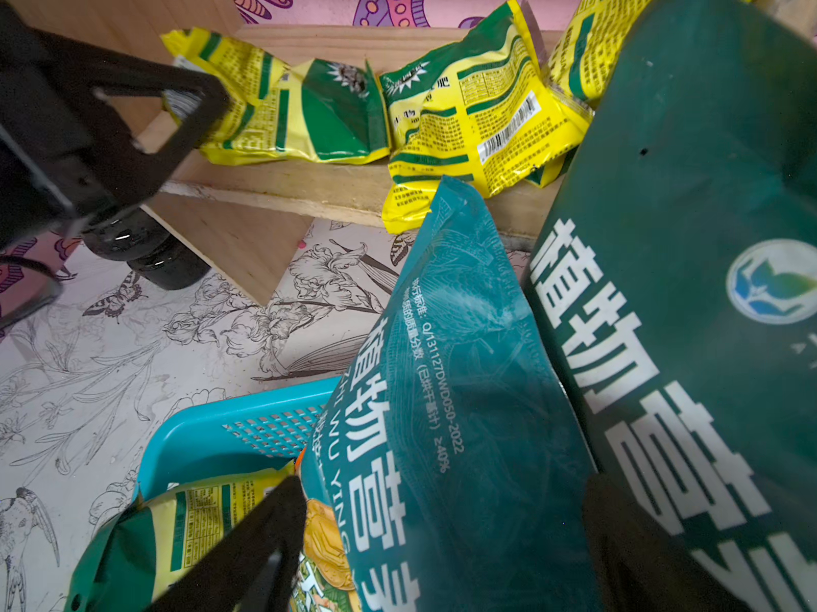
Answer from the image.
After mirroring the image top-to-bottom, is the teal soil bag located at (736, 294) on the right or left side?
Answer: right
Does the teal soil bag located at (736, 294) come after or before the image centre in a left-to-right scan?
Answer: after
